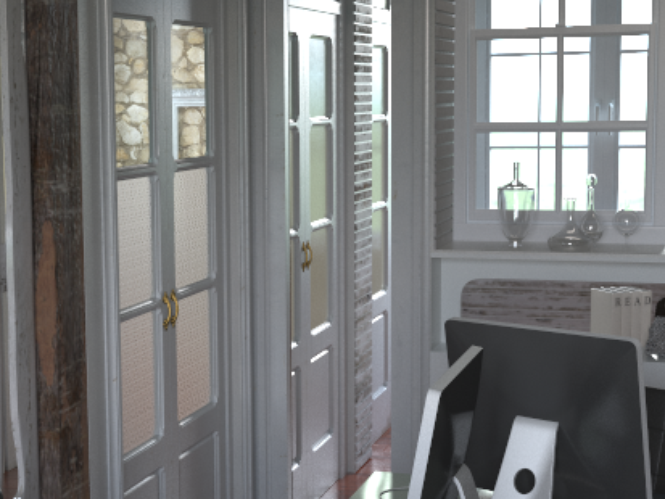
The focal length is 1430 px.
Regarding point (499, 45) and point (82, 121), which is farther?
point (499, 45)

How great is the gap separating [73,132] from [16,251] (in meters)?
0.38

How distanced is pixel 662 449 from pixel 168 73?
1809 mm

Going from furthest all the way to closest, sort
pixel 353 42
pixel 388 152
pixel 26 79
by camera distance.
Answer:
pixel 388 152, pixel 353 42, pixel 26 79

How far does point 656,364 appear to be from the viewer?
4.78 m

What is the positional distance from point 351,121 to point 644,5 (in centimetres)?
176

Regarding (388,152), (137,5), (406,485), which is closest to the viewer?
(406,485)

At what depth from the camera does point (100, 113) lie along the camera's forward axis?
377 cm

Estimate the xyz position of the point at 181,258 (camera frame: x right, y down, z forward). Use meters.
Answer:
(-0.49, 0.03, 4.56)

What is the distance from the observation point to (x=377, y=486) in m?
3.70

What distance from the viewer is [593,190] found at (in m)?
4.97

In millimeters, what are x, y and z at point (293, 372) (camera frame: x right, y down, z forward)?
(-160, 502, 5828)

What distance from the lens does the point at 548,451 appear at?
3201 millimetres

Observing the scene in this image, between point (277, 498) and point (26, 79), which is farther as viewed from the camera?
point (277, 498)

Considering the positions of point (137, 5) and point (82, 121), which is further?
point (137, 5)

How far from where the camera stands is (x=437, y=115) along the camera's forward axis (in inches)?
192

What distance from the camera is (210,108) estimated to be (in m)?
4.78

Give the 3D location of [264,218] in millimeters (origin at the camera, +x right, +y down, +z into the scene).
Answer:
(-241, -111, 5048)

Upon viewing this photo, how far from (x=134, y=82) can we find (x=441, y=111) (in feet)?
4.10

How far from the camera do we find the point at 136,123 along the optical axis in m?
4.17

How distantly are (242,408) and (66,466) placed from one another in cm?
143

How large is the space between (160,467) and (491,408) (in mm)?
1429

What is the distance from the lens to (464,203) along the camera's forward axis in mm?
5211
